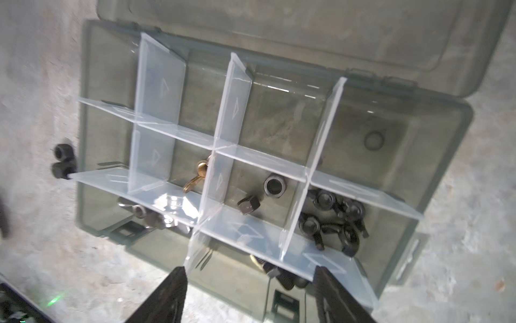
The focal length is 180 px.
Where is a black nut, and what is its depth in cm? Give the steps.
Position in the image: (248, 204)
Edges: (239, 209), (258, 199)
Size in the image = √((258 − 239)² + (209 − 199)²) = 21 px
Real size ≈ 2.1 cm
Depth = focal length × real size ÷ size in the image = 180 × 2.1 ÷ 21 = 18.0 cm
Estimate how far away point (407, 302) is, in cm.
17.5
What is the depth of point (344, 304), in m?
0.065
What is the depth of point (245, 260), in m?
0.215
